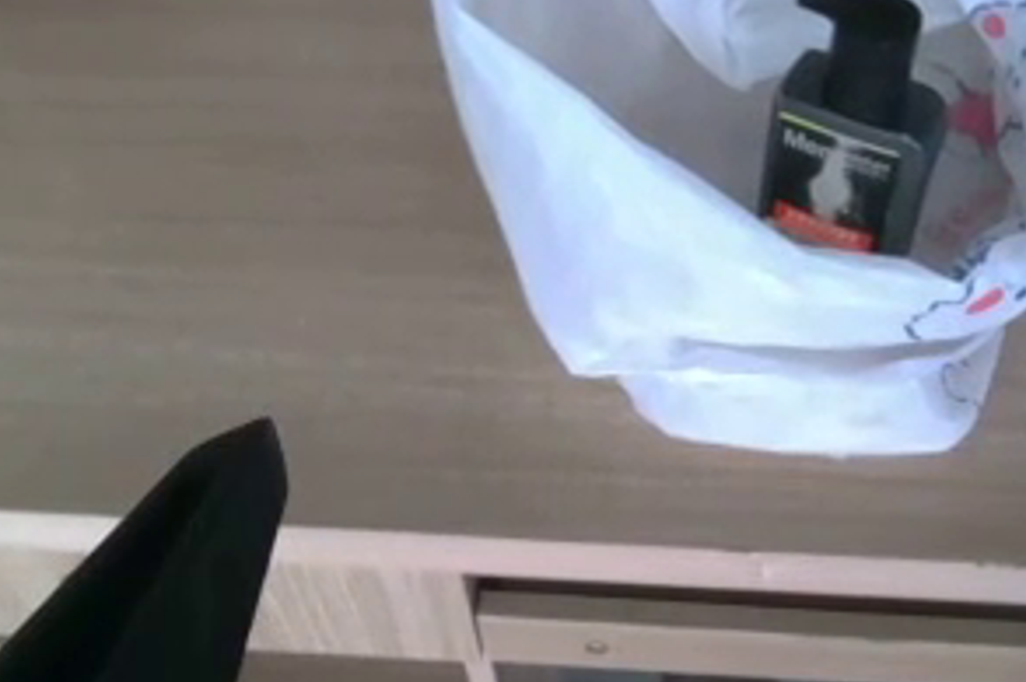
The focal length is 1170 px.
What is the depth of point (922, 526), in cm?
44.8
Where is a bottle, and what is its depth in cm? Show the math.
Location: (859, 127)
Opposite edges: (774, 104), (944, 132)
Span in pixels = sqrt((944 - 774)^2 + (132 - 104)^2) = 172 px
Actual span: about 6.3 cm
Depth = focal length * actual span / span in pixels = 1170 * 6.3 / 172 = 42.9 cm
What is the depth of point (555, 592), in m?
0.54
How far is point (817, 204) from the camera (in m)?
0.47
